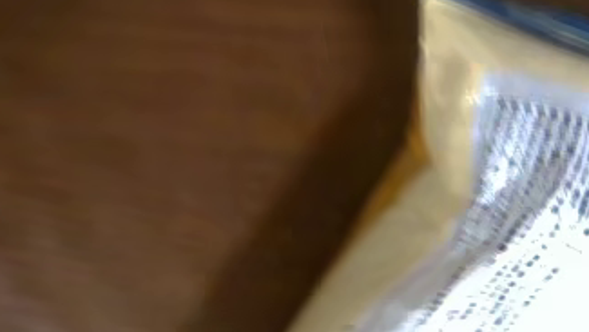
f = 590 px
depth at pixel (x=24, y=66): 21.8 centimeters
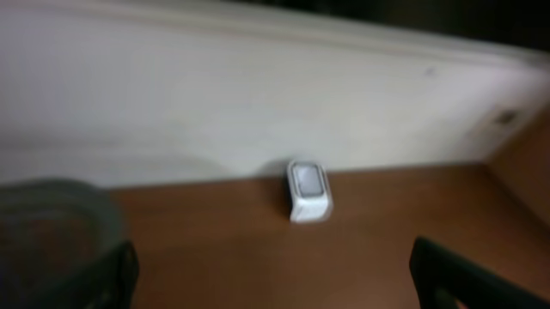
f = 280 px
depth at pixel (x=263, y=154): 65.9 centimeters
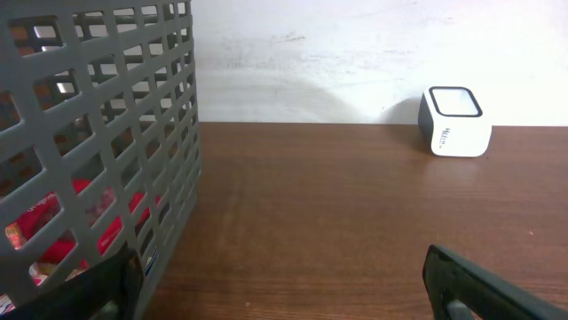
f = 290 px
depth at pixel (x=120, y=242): 18.8 centimeters
